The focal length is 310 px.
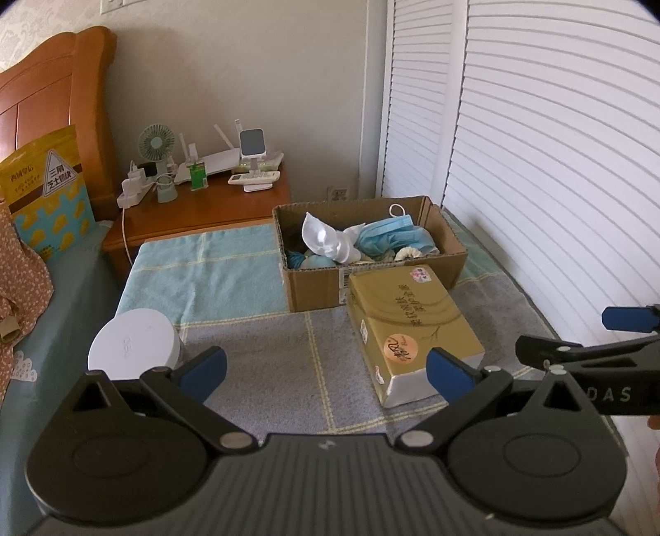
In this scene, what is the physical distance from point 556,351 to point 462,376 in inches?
2.52

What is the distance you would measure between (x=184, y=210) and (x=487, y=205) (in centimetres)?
64.8

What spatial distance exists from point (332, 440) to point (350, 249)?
0.970 ft

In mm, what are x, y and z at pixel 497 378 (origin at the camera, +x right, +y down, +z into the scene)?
(53, 32, 81)

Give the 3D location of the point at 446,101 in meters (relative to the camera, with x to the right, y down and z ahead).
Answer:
(0.229, -0.335, 0.487)

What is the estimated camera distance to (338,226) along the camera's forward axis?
0.437m

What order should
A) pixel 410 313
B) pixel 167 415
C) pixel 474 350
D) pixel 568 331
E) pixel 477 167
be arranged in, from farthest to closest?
pixel 477 167, pixel 568 331, pixel 410 313, pixel 474 350, pixel 167 415

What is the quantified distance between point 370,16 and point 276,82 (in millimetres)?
371

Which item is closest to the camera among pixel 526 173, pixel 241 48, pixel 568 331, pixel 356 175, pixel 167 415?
pixel 167 415

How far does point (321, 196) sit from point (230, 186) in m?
0.404

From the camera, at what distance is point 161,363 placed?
8.65 inches

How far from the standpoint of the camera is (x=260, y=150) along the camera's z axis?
0.720m

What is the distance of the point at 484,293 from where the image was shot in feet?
1.211

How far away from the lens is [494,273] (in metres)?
0.400

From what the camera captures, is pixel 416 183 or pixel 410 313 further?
pixel 416 183

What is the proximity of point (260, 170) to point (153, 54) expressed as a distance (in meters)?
0.536

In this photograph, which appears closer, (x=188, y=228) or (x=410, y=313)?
(x=410, y=313)

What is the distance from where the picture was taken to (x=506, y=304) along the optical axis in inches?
13.83

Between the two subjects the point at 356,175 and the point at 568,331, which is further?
the point at 356,175

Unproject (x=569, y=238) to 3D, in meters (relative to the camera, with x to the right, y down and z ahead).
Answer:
(0.304, -0.048, 0.294)

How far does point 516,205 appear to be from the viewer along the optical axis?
386mm

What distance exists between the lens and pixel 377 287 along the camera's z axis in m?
0.301

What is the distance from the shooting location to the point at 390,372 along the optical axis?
230 mm
